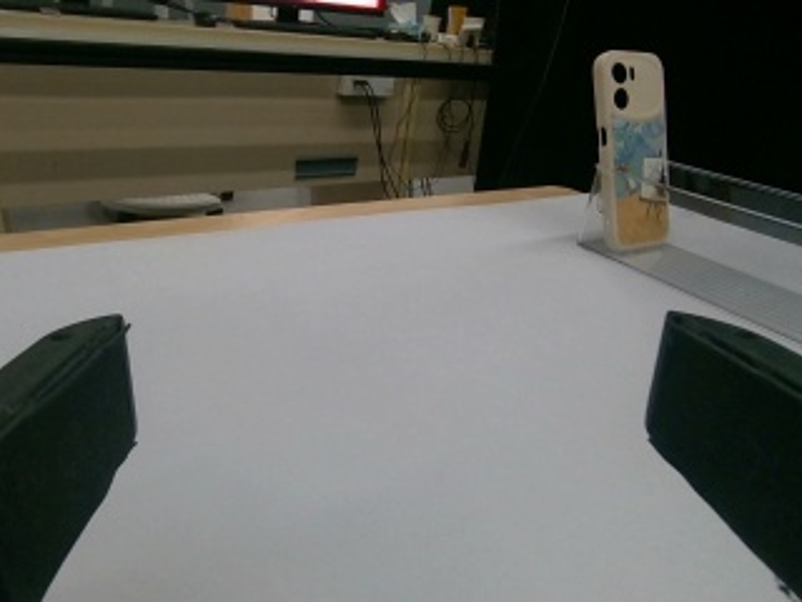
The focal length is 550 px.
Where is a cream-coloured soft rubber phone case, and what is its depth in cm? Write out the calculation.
Location: (627, 71)
Edge pixels: (627, 50), (638, 248)
Apparent size = √((638 - 627)² + (248 - 50)²) = 198 px
True size ≈ 16.9 cm
Distance = focal length × true size / apparent size = 550 × 16.9 / 198 = 46.9 cm
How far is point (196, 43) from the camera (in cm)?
129.5
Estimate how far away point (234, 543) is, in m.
0.189
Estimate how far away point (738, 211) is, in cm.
44.0
